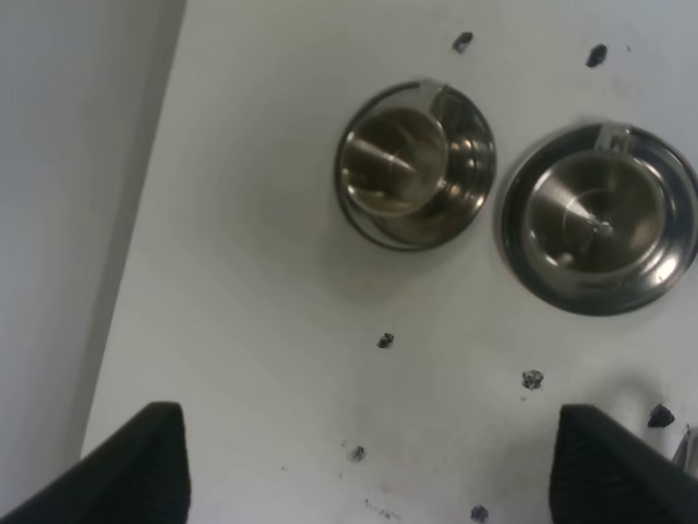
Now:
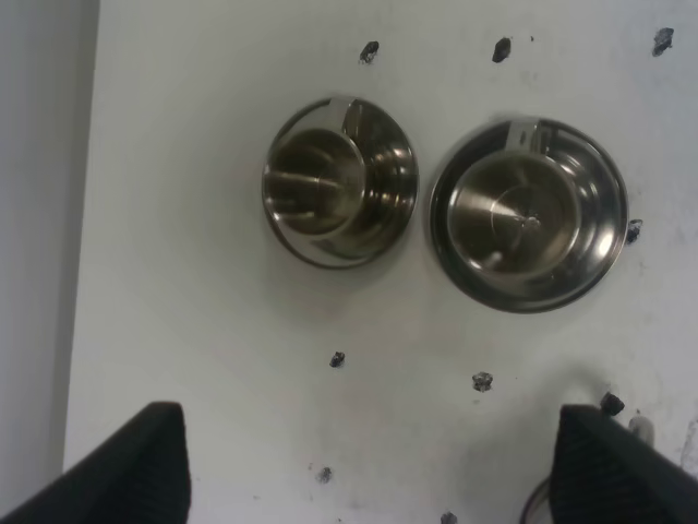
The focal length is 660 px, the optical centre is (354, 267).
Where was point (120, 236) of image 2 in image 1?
[181, 194]
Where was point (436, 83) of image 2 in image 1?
[525, 80]
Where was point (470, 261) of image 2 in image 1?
[545, 256]
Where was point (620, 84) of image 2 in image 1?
out of view
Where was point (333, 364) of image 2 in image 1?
[380, 344]
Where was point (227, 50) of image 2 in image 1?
[316, 25]
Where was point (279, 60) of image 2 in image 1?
[368, 40]
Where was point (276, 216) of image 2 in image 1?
[350, 189]
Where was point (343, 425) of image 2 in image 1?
[382, 406]
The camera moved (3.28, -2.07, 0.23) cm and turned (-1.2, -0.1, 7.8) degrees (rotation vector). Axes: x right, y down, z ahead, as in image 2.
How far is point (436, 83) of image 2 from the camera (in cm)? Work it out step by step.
Same point in image 1: (525, 80)
Lens distortion: small
With the camera's turn undone = (525, 80) rotated by (1.2, 0.1, -7.8) degrees = (499, 43)
Shift in x = 499 - 436 = 63 px
Pixels from centre = 499 - 354 = 145 px
Depth = (focal length * move right - pixels from centre * move ahead) / shift = (660 * 3.28 - 145 * 0.23) / 63 = (2164.8 - 33.35) / 63 = 2131.45 / 63 = 33.8 cm
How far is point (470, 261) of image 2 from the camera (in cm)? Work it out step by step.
Same point in image 1: (545, 256)
Lens distortion: small
With the camera's turn undone = (545, 256) rotated by (1.2, 0.1, -7.8) degrees = (542, 216)
Shift in x = 542 - 470 = 72 px
Pixels from centre = 542 - 354 = 188 px
Depth = (focal length * move right - pixels from centre * move ahead) / shift = (660 * 3.28 - 188 * 0.23) / 72 = (2164.8 - 43.24) / 72 = 2121.56 / 72 = 29.5 cm
